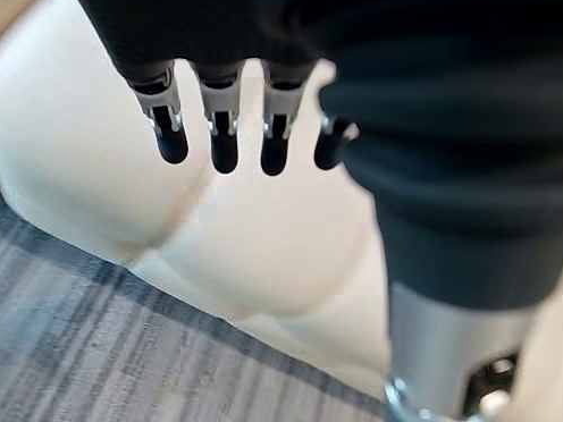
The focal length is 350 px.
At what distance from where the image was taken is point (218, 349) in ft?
2.335

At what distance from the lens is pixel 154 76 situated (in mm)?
106

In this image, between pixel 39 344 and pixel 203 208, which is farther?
pixel 39 344

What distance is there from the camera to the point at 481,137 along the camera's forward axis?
52 mm

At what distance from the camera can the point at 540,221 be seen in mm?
54

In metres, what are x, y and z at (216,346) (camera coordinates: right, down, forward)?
(-0.133, 0.276, 0.712)

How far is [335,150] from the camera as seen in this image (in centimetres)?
15.8

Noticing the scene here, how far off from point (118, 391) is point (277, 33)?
2.321ft

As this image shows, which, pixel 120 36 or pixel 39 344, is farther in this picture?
pixel 39 344

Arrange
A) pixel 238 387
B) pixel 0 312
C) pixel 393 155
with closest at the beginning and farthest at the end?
1. pixel 393 155
2. pixel 0 312
3. pixel 238 387

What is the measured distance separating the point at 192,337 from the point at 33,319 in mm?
270

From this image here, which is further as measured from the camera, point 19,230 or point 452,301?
point 19,230

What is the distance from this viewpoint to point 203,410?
2.198 feet

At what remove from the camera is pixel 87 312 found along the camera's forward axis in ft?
2.054

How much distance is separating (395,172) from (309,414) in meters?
0.844

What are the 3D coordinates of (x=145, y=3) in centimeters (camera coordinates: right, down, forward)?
(-2.4, -3.7, 6.6)

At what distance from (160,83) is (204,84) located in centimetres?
2.0

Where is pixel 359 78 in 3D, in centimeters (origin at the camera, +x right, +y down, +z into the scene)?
(1.4, -2.3, 6.3)

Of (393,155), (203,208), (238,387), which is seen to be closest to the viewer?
(393,155)

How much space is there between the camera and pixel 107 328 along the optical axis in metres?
0.631

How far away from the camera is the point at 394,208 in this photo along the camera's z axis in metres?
0.063

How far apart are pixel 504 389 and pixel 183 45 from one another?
0.347 feet

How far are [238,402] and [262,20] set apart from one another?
30.37 inches
